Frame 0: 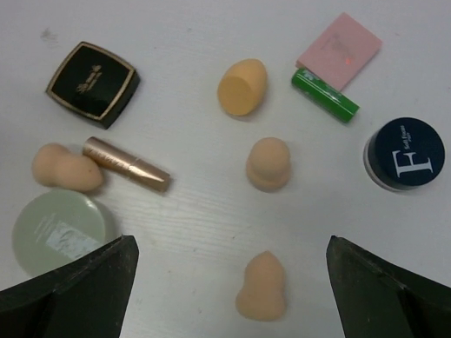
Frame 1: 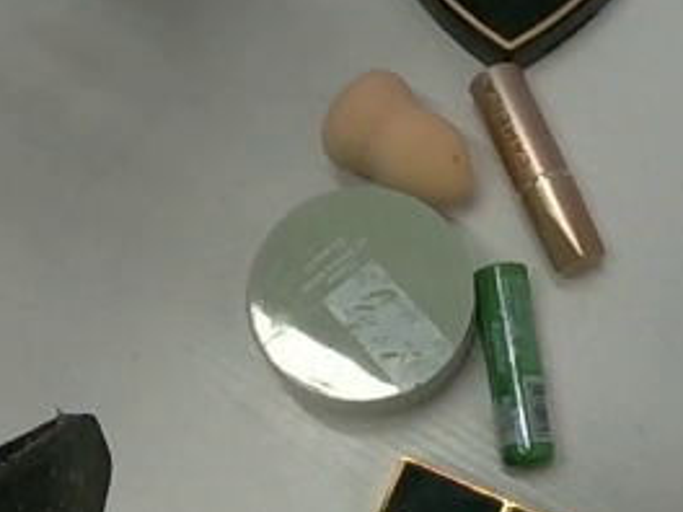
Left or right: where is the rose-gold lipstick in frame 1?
right
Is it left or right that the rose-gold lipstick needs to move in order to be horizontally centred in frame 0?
right
